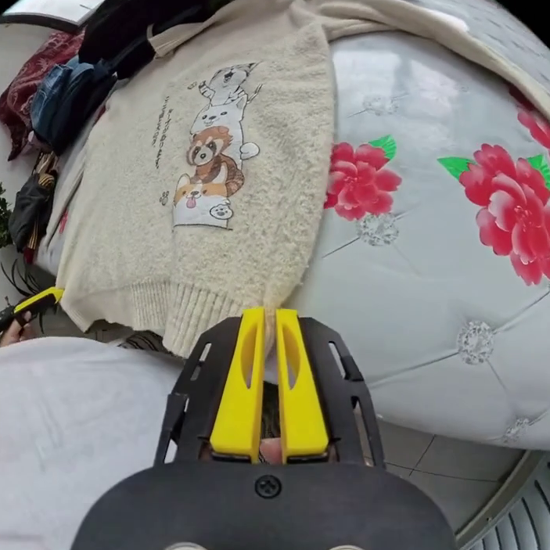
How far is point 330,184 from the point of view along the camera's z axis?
0.165m

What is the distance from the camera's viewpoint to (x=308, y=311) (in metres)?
0.161

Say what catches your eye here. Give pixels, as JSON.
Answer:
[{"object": "radiator", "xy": [533, 528]}]

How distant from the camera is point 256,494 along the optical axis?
3.3 centimetres

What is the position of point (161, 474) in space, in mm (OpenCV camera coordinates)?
(-28, 48, 35)

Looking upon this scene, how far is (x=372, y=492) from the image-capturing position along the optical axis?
33mm

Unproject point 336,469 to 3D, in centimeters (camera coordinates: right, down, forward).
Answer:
(1.7, 4.7, 3.9)

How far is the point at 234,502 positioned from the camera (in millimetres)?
31

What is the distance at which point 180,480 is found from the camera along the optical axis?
0.112 ft

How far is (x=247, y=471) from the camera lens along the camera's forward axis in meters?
0.039

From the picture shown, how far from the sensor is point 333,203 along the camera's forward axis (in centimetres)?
16.3
